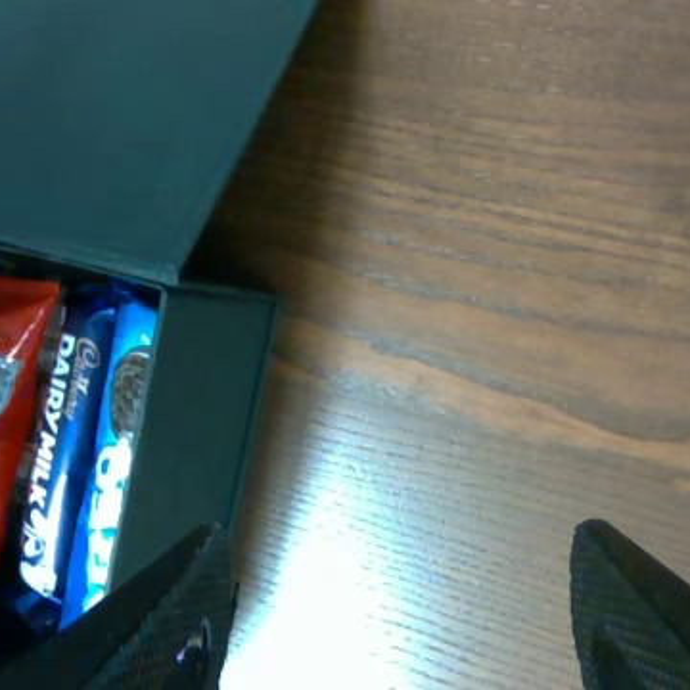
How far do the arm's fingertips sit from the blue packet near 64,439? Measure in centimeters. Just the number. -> 19.9
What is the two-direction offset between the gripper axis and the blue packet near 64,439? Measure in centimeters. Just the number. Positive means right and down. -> -13.1, 6.6
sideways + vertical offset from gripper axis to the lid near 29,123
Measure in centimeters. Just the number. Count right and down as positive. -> -12.8, -5.1
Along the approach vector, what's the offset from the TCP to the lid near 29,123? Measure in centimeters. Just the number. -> 15.6
